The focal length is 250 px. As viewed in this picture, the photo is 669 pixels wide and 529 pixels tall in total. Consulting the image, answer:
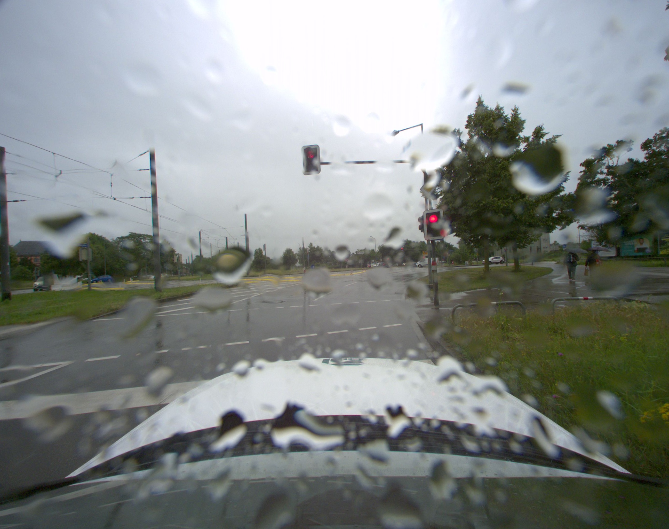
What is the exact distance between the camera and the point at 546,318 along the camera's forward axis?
15.5ft

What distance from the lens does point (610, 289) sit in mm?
9039

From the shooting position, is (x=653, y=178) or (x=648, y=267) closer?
(x=648, y=267)

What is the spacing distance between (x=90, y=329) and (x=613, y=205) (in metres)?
53.1

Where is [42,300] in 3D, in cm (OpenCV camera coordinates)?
(-1803, 221, 1522)

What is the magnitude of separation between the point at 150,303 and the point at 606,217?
52787 millimetres

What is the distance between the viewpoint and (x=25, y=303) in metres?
13.5

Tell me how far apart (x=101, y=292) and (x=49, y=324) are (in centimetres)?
1483

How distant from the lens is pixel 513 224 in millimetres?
14446

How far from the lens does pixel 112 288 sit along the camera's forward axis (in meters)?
21.8

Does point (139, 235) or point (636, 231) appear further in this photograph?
point (139, 235)

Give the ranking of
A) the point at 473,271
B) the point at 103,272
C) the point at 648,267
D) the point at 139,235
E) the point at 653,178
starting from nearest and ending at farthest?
the point at 648,267
the point at 473,271
the point at 653,178
the point at 103,272
the point at 139,235

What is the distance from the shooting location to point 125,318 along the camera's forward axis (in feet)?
24.8

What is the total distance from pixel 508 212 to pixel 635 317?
11577mm

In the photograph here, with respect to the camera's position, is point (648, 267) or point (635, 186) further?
point (635, 186)

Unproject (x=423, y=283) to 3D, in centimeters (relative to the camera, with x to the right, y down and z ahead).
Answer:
(510, 122, 1524)

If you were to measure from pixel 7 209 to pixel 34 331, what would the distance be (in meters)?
14.9

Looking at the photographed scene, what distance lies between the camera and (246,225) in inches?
1377

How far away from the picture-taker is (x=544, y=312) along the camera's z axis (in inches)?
201

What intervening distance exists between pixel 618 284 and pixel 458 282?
661cm

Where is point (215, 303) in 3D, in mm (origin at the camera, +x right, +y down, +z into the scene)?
(-4954, 1591, 10064)

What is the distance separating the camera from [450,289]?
11936 mm

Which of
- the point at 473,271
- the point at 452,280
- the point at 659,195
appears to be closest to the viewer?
the point at 452,280
